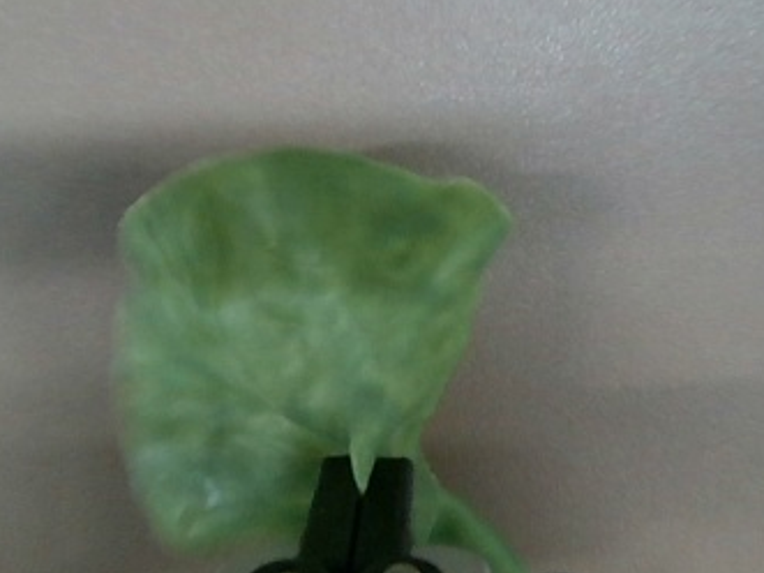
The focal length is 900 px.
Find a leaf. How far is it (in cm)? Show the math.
Pixel: (294, 313)
Edges: (117, 384), (456, 367)
Span in the image = √((456 − 117)² + (384 − 367)²) = 339 px
Actual span ≈ 6.3 cm
Distance = focal length × actual span ÷ span in the image = 900 × 6.3 ÷ 339 = 16.7 cm
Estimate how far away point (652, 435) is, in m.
0.186
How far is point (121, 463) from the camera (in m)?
0.188
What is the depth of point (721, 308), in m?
0.184
